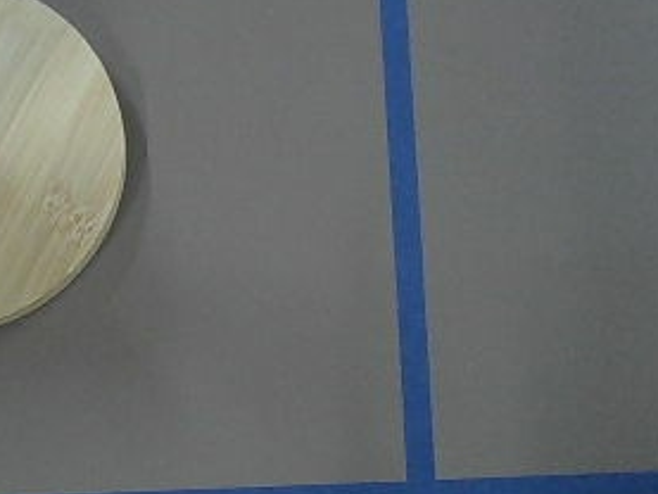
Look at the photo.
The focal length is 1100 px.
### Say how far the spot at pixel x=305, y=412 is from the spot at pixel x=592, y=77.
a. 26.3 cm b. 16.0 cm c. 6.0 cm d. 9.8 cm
b. 16.0 cm

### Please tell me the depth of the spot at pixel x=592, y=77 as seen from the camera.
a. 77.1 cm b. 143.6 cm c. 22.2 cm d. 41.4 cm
d. 41.4 cm

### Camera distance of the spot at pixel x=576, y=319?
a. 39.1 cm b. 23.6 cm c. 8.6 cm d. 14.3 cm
a. 39.1 cm

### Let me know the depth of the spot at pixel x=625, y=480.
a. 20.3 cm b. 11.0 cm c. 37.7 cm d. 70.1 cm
c. 37.7 cm

